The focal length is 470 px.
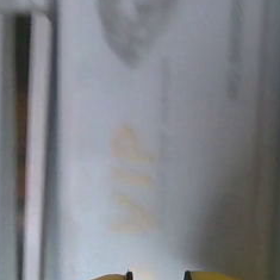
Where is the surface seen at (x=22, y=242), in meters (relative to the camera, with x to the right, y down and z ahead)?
(-0.035, 0.030, 0.140)

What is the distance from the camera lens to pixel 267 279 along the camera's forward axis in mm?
103

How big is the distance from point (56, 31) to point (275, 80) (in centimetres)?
6.1

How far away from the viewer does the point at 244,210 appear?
106 millimetres

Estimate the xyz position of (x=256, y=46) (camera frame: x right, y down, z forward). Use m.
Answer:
(0.026, -0.021, 0.102)

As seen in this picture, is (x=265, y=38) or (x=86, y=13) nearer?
(x=265, y=38)

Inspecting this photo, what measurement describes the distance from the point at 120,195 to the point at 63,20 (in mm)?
48

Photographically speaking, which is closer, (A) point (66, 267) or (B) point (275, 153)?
(B) point (275, 153)

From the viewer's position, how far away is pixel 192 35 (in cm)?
11.0

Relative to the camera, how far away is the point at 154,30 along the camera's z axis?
4.55 inches

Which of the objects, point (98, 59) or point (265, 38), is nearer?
point (265, 38)

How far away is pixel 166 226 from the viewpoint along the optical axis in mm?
115

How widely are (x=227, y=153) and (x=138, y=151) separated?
2.3 centimetres

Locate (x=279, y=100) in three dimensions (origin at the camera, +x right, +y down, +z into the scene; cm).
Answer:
(3.0, -0.8, 10.0)

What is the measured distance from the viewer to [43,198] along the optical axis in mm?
134

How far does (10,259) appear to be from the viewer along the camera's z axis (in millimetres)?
143

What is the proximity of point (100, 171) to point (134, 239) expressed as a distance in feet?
0.064

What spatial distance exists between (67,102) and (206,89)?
40mm

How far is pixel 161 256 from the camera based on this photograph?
4.55 inches

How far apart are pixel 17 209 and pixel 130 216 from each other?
0.129ft

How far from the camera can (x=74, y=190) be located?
0.419 ft
